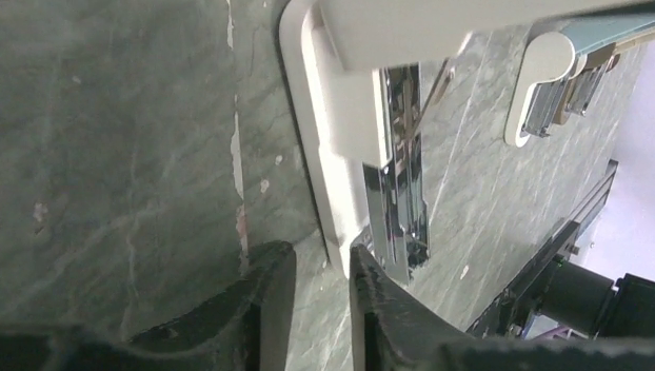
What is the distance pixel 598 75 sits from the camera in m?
0.308

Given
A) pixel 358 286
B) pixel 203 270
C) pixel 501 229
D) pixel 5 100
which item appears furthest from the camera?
pixel 501 229

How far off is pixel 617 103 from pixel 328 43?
51.5cm

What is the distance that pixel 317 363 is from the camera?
0.193 m

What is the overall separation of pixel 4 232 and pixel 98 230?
1.8cm

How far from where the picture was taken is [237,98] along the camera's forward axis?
117 mm

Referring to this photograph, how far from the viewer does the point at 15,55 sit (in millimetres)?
79

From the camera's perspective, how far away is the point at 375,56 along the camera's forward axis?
0.103 metres

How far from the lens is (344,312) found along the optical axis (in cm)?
19.6

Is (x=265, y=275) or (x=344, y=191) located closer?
(x=265, y=275)

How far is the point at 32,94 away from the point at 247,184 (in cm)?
5.8

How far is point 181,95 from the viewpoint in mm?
106

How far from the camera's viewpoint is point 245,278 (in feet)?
0.352

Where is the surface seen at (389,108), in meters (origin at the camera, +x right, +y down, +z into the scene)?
(0.016, -0.020, 0.116)

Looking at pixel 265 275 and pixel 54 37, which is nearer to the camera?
pixel 54 37

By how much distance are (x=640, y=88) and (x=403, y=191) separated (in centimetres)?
62.3

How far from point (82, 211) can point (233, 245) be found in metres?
0.045

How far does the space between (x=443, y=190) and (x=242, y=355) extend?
0.596 feet

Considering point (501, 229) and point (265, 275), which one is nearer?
point (265, 275)

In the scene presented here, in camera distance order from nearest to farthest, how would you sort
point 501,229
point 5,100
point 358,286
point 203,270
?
point 5,100
point 358,286
point 203,270
point 501,229

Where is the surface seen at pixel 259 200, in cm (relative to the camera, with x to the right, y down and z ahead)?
(-2.0, 0.5, 13.5)

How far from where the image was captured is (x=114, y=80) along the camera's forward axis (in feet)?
0.305

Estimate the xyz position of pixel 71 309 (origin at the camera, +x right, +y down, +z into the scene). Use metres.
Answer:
(-0.058, 0.028, 0.102)
